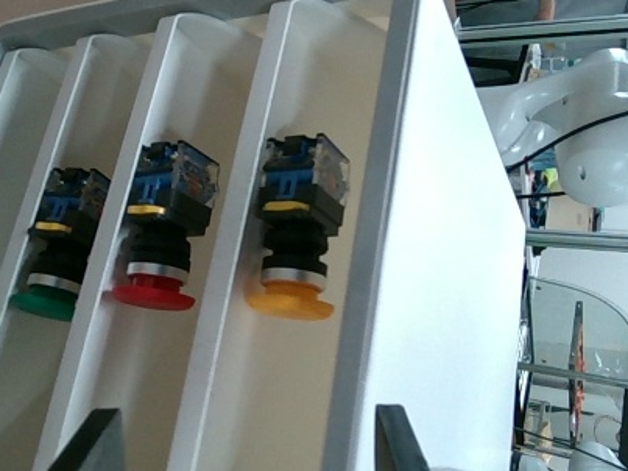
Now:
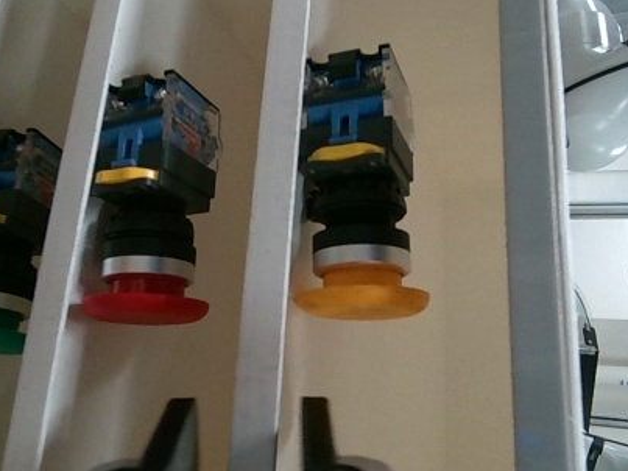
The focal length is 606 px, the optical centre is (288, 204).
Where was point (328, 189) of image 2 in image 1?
[276, 228]
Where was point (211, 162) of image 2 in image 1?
[208, 202]
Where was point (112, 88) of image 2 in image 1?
[145, 147]
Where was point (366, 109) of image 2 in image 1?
[302, 178]
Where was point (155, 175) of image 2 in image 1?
[163, 211]
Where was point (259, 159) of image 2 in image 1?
[226, 208]
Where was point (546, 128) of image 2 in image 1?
[383, 207]
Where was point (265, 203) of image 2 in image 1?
[226, 236]
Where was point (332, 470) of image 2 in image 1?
on the gripper
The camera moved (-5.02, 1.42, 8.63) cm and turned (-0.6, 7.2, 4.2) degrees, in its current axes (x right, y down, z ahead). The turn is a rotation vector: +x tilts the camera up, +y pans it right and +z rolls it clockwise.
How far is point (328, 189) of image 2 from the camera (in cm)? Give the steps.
In image 1: (276, 228)
Lens distortion: small
With the camera's turn undone = (276, 228) rotated by (0.6, -7.2, -4.2) degrees = (201, 225)
Shift in x = 201 − 328 = -127 px
Pixels from centre = 201 − 288 = -87 px
Depth = (focal length × move right − pixels from centre × move ahead) ÷ shift = (606 × (-5.02) − (-87) × 8.63) ÷ (-127) = (-3042.12 − (-750.81)) ÷ (-127) = -2291.31 ÷ (-127) = 18.0 cm
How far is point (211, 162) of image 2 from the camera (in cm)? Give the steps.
In image 1: (208, 202)
Lens distortion: small
With the camera's turn undone = (208, 202) rotated by (0.6, -7.2, -4.2) degrees = (129, 204)
Shift in x = 129 − 211 = -82 px
Pixels from centre = 129 − 288 = -159 px
Depth = (focal length × move right − pixels from centre × move ahead) ÷ shift = (606 × (-5.02) − (-159) × 8.63) ÷ (-82) = (-3042.12 − (-1372.17)) ÷ (-82) = -1669.95 ÷ (-82) = 20.4 cm
